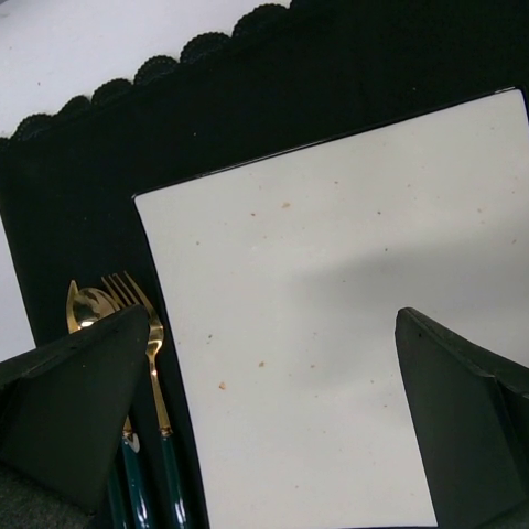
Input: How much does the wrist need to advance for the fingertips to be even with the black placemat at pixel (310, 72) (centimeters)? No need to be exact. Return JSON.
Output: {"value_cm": 16}
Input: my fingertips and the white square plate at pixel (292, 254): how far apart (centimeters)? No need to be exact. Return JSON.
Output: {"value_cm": 10}
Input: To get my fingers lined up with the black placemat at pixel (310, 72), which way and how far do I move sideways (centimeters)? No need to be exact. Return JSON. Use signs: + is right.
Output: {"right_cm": 2}
